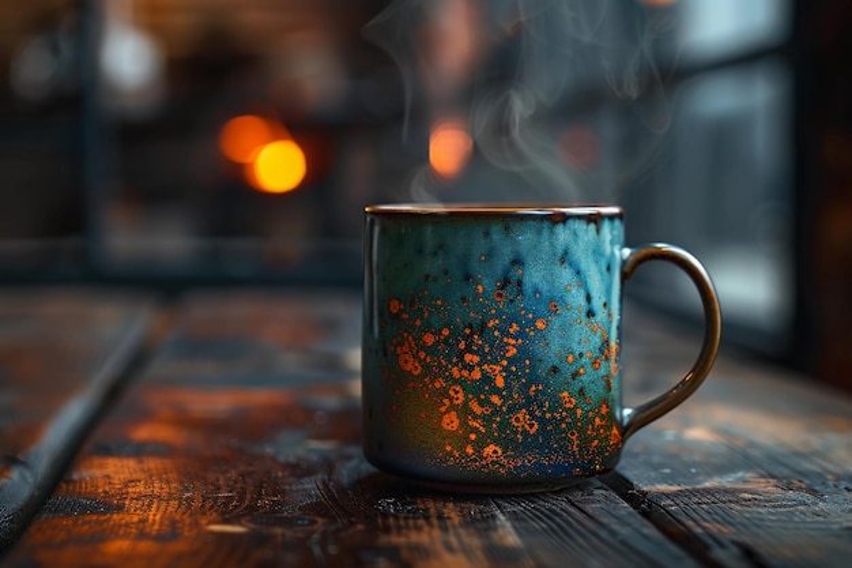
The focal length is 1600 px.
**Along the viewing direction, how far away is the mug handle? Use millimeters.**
Approximately 541 mm.

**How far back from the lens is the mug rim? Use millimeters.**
Approximately 524 mm.

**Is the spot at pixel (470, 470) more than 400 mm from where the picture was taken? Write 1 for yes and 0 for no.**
1

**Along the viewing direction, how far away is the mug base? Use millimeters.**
Approximately 520 mm.

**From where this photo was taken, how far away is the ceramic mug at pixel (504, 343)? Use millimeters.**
Approximately 518 mm.

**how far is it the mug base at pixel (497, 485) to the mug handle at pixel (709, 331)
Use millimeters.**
Approximately 90 mm.

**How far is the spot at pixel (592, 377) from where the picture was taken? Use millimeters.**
Approximately 531 mm.

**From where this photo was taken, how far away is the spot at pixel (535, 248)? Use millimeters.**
Approximately 523 mm.

